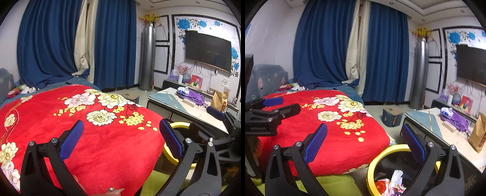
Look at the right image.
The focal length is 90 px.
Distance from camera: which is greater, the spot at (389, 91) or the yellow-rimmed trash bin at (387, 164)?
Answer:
spot at (389, 91)
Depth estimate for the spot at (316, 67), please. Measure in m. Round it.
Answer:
1.6
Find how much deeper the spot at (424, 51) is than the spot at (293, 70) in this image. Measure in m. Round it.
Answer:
0.4
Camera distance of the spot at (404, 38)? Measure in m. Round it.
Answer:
1.8
